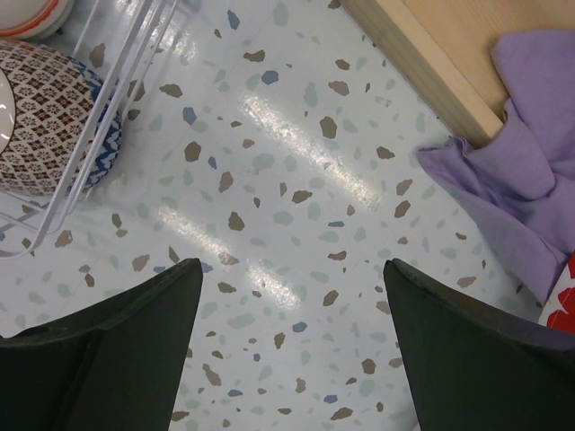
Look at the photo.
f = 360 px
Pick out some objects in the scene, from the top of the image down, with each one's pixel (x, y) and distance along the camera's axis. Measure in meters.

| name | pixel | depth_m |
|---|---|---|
| white wire dish rack | [150, 20] | 0.296 |
| wooden tray | [444, 48] | 0.327 |
| patterned bowl | [48, 96] | 0.236 |
| purple cloth | [518, 189] | 0.321 |

